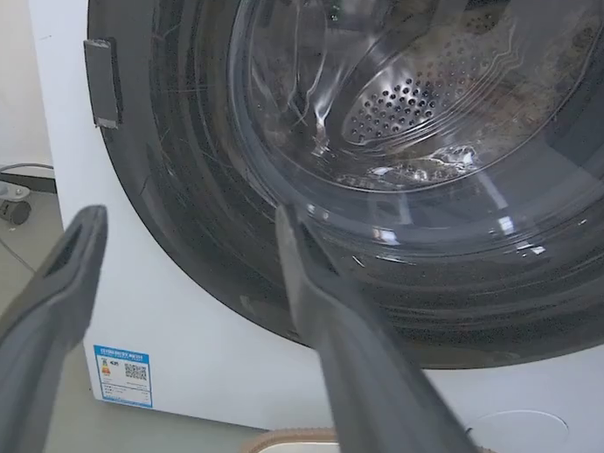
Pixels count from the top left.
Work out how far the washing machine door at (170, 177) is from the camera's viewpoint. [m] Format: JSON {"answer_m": 0.316}
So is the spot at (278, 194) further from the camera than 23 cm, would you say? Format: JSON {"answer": true}
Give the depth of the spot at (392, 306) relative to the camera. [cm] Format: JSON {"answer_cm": 39.3}
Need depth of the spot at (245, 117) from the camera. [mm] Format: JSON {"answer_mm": 339}
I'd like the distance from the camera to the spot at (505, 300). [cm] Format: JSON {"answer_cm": 38.9}
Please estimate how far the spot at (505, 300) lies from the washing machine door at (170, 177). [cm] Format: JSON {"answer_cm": 28.6}
